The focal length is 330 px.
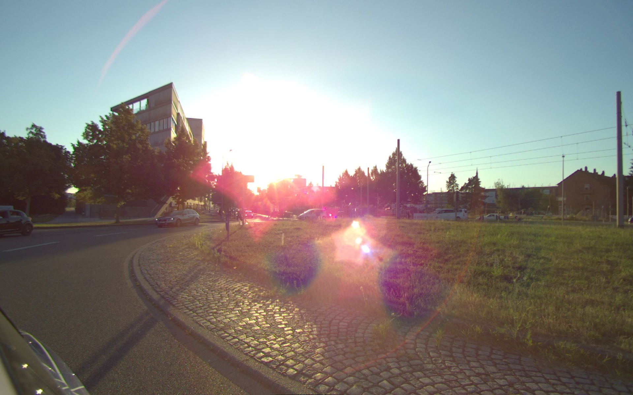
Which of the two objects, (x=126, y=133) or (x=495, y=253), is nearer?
(x=495, y=253)

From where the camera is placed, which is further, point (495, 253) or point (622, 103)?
point (622, 103)

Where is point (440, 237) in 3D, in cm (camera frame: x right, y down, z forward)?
(442, 138, 1130)

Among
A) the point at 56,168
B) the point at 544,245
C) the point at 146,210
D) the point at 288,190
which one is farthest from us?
the point at 288,190

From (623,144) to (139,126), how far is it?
44595 mm

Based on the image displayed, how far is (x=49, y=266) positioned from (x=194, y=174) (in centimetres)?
3763

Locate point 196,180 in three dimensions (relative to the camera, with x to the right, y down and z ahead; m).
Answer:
(-15.21, -2.06, 43.36)

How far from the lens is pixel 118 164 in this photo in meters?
34.8

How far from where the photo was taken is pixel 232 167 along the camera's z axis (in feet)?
240

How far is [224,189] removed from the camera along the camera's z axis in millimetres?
71222

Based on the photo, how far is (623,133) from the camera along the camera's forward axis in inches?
802

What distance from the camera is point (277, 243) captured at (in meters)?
10.6

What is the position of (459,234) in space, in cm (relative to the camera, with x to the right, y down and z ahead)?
(567, 142, 1261)

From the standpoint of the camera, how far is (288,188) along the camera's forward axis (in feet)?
249

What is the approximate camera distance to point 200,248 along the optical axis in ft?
35.7

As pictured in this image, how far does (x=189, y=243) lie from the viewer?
12301 millimetres

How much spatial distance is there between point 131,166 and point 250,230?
2348 centimetres

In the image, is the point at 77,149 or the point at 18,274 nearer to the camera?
the point at 18,274

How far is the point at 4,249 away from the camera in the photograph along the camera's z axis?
39.4 ft

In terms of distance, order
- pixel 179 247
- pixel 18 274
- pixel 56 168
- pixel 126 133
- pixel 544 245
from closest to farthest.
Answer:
1. pixel 18 274
2. pixel 544 245
3. pixel 179 247
4. pixel 56 168
5. pixel 126 133

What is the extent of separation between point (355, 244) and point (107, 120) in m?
37.2

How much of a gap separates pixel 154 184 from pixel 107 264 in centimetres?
3154

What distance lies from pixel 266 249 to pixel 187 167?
38.3m
